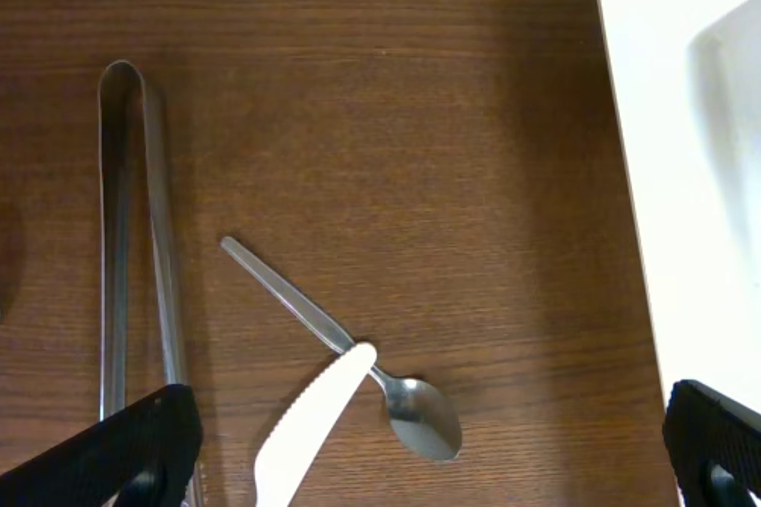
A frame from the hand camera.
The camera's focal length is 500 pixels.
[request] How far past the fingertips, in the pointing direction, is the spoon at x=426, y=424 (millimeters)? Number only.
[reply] 82
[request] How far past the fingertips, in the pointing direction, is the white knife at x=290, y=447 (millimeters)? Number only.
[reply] 83
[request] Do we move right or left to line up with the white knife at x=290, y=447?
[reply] left
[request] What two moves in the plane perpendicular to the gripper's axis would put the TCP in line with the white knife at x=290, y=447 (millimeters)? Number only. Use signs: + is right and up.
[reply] (-63, -107)
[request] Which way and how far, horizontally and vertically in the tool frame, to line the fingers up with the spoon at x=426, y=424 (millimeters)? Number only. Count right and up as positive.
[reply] (-4, -92)
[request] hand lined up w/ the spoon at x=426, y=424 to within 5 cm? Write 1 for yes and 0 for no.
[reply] 0
